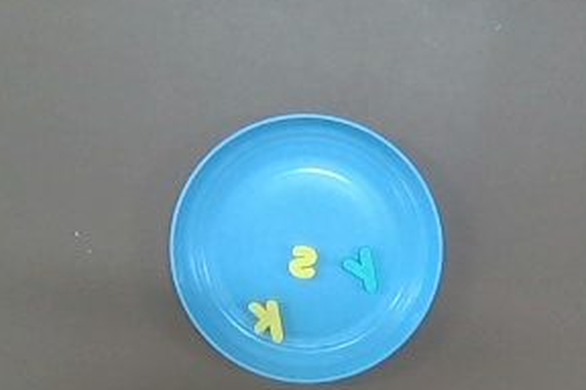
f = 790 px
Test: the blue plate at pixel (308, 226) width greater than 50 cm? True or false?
false
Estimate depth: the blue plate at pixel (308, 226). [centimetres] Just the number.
58.9
